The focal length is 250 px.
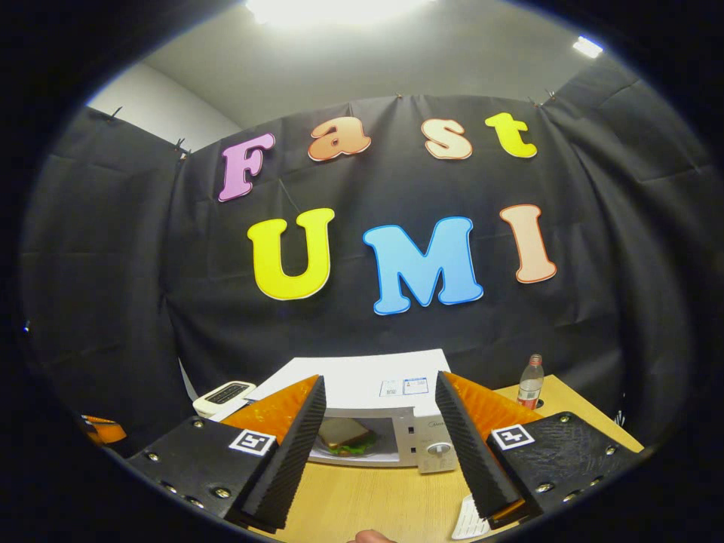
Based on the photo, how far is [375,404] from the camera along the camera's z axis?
0.349m

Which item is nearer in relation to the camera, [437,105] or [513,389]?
[513,389]

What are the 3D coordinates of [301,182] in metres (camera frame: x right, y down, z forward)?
(-0.224, -0.366, 0.807)

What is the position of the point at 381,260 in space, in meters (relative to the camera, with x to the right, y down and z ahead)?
(0.063, -0.039, 0.762)

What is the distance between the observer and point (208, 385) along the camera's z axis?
0.721 m

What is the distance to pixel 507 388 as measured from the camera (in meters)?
0.614

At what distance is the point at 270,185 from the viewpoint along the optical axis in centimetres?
82.2

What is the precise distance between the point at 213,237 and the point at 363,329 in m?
0.712

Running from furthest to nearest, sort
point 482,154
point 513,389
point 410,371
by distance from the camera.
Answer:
point 482,154 → point 513,389 → point 410,371

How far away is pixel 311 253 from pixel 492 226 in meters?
0.616

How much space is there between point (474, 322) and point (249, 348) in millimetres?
799

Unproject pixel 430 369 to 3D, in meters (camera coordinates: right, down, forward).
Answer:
(0.143, 0.237, 0.458)

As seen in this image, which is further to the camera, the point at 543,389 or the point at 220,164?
the point at 220,164

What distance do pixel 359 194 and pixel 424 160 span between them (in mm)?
278

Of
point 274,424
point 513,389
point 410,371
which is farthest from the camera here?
point 513,389

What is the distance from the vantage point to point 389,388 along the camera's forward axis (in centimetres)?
40.4

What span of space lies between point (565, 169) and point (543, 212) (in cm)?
28.4

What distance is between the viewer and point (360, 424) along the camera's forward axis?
50.1cm

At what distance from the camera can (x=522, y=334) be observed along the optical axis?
65.9cm

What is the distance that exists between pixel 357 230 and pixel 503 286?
53.0 cm

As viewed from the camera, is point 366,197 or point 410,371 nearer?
point 410,371

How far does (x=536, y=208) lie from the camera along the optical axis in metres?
0.672

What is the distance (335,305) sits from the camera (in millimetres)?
777
